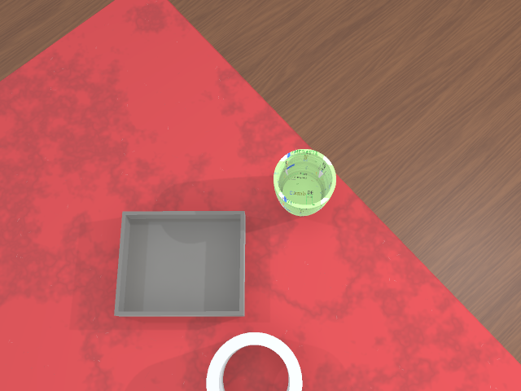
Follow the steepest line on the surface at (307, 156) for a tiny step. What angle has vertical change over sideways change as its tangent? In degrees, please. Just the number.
87
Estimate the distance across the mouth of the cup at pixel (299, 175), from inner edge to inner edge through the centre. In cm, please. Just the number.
6
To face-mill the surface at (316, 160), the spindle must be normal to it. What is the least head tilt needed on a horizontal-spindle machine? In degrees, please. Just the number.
3
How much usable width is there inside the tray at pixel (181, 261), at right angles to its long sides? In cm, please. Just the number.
11
